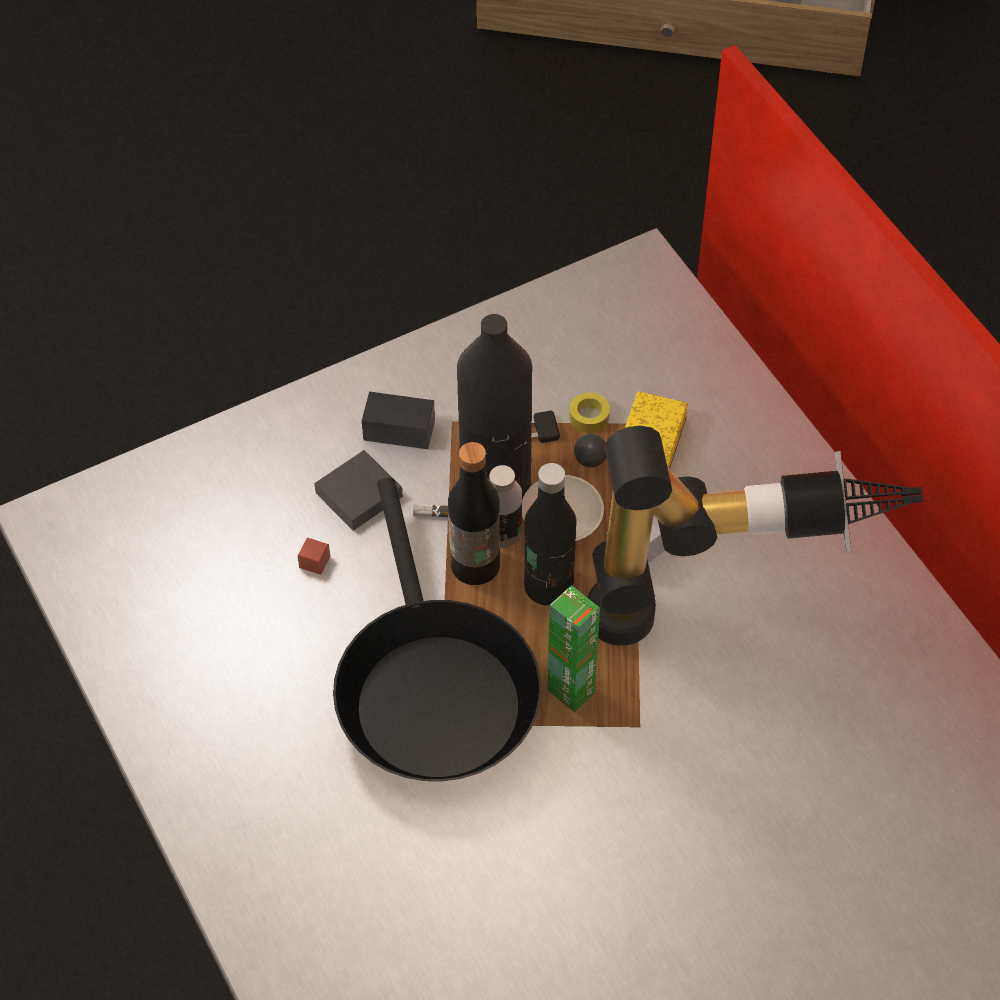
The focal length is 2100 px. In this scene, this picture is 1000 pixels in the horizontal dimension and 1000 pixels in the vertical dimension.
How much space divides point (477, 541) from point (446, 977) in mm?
511

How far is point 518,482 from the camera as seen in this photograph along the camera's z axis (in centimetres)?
257.3

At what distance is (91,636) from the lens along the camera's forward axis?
250.8 cm

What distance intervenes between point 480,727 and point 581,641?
0.19m

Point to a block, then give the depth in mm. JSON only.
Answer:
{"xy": [398, 420], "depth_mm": 2636}

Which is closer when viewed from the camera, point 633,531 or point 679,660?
point 633,531

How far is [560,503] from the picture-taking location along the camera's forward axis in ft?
7.82

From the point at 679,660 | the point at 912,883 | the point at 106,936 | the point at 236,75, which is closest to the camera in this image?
the point at 912,883

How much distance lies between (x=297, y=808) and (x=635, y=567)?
0.47 meters

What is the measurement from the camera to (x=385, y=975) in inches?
89.05

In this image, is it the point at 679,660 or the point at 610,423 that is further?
the point at 610,423

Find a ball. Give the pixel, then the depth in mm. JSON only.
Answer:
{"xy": [590, 450], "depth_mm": 2613}

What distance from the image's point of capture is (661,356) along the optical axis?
9.016 ft

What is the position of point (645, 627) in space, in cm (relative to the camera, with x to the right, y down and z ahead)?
(17.2, 15.1, 247.9)

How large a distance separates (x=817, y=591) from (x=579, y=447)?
34.4cm

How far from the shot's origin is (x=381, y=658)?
248.2 cm

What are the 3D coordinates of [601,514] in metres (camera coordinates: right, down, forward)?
(0.125, 0.018, 2.583)

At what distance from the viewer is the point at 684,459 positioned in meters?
2.65

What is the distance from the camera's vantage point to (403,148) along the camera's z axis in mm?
4083
